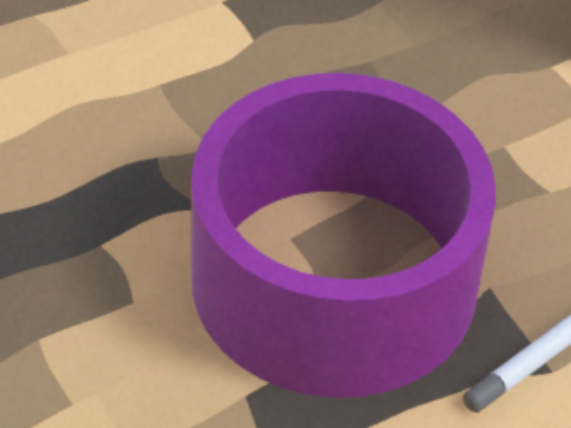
(1) What is the depth value of the spot at pixel <510, 154>?
Solution: The depth is 630 mm.
(2) Between the spot at pixel <285, 387> and the spot at pixel <168, 158>, how far is it?
Solution: Roughly 101 mm in a straight line.
(3) distance the spot at pixel <510, 154> and the spot at pixel <196, 211>
Solution: It comes to 134 mm.
(4) Tell me the distance from the viewpoint to the spot at pixel <196, 211>.
Solution: I'd estimate 547 mm.
(5) What's the camera's distance to the spot at pixel <285, 387>?
Solution: About 562 mm.
(6) Based on this photo, what's the distance between the spot at pixel <444, 113> and the spot at pixel <328, 127>?
Solution: Looks like 40 mm.
(7) How far is the spot at pixel <347, 76> from where the picture was taken?
Solution: 584 mm, roughly.
(8) What distance separates the spot at pixel <328, 127> from the camera?
Solution: About 592 mm from the camera.
